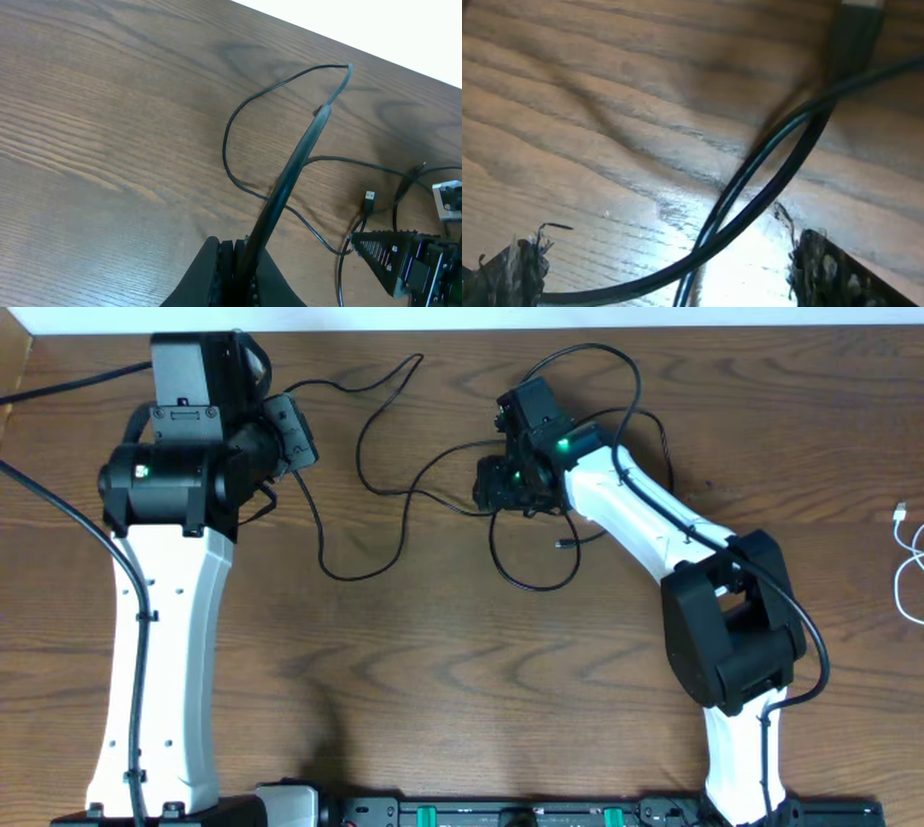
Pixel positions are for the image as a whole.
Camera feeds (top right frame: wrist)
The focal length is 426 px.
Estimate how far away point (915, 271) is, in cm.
13.1
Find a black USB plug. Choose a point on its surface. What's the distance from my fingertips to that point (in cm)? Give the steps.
Where the fingertips would meet: pixel (656, 280), depth ≈ 9.5 cm
Black USB plug: pixel (864, 2), depth ≈ 12.2 cm
Ahead = object depth − fingertip depth = 12.2 − 9.5 = 2.7 cm
Right of the fingertips ≈ 6.0 cm
Down from the fingertips ≈ -7.0 cm
Straight-line distance = √(ahead² + right² + down²) = √(2.7² + 6.0² + (-7.0)²) = 9.6 cm
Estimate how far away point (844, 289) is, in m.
0.07
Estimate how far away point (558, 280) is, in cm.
18.2
